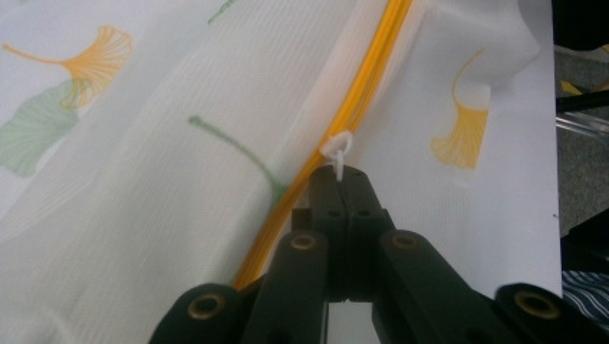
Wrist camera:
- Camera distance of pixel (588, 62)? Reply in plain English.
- Pixel (588, 62) sits 1086 mm from the camera.
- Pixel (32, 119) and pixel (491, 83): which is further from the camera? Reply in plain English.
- In this photo, of pixel (32, 119) and pixel (491, 83), the more distant one is pixel (491, 83).
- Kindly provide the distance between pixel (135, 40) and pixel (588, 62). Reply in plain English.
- The real-world distance between pixel (135, 40) and pixel (588, 62) is approximately 1456 mm.
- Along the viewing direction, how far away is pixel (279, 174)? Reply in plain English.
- From where the picture was taken, pixel (279, 174) is about 114 mm away.
